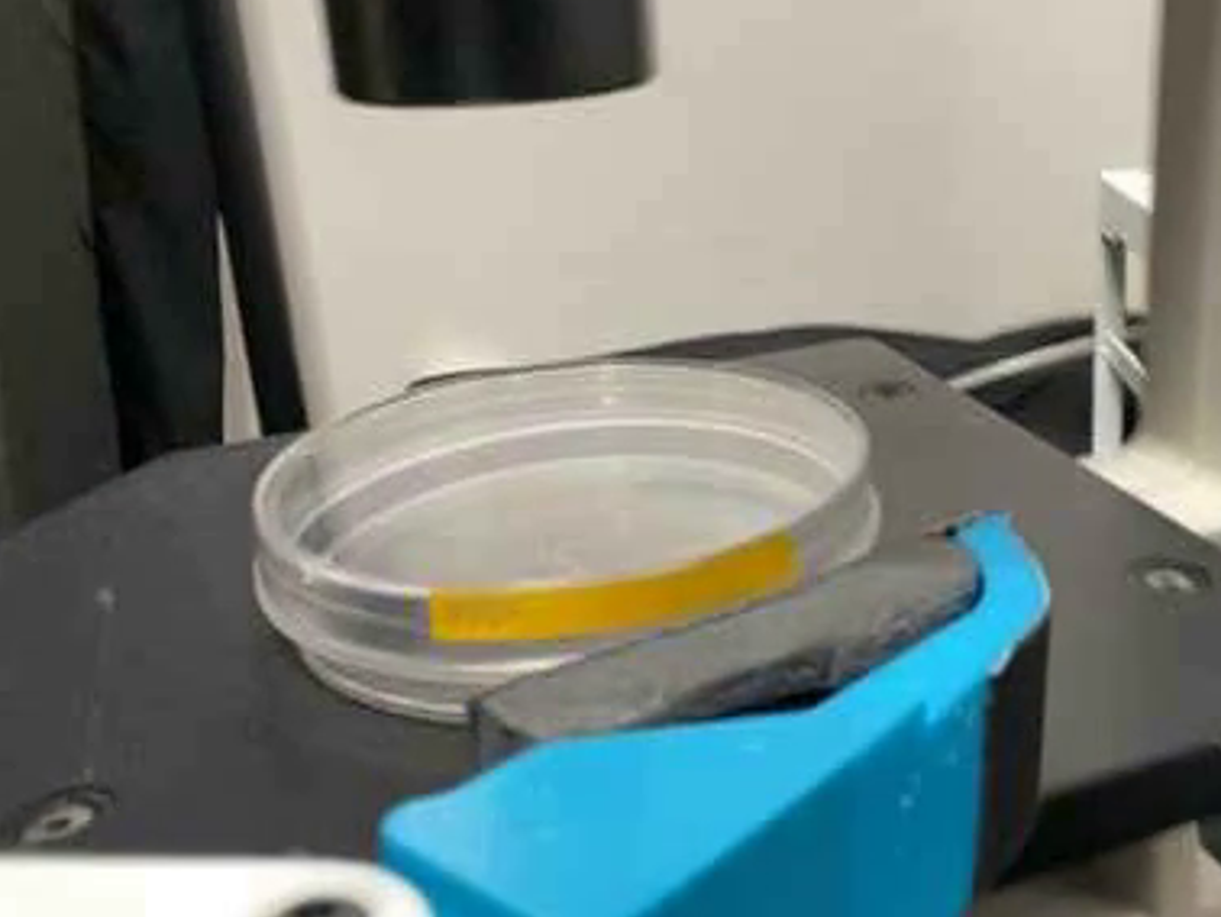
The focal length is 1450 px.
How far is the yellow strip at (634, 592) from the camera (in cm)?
19.2
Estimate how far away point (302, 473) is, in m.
0.213
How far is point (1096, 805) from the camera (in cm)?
17.9
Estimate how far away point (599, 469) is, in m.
0.226
